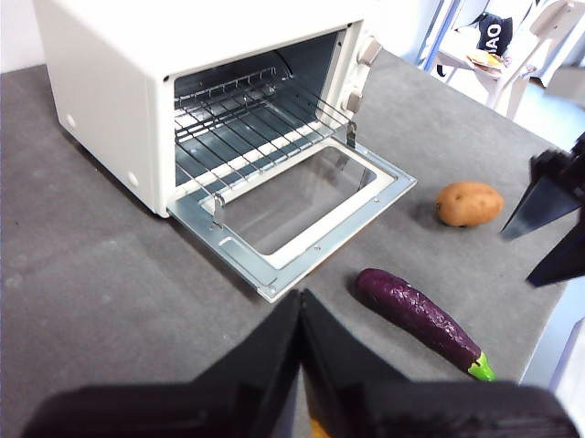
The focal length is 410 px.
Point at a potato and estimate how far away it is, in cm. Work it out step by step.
Pixel: (466, 203)
Edge pixels: (436, 203), (504, 203)
Size in pixels = 504 - 436 = 68 px
Physical size ≈ 8.9 cm
Distance = focal length * physical size / size in pixels = 410 * 8.9 / 68 = 53.7 cm
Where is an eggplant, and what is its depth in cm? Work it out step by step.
Pixel: (380, 291)
Edge pixels: (418, 339), (439, 308)
Size in pixels = sqrt((439 - 418)^2 + (339 - 308)^2) = 37 px
Physical size ≈ 4.0 cm
Distance = focal length * physical size / size in pixels = 410 * 4.0 / 37 = 44.3 cm
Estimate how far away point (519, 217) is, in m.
0.382
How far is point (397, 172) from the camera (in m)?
0.568
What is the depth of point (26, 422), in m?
0.323
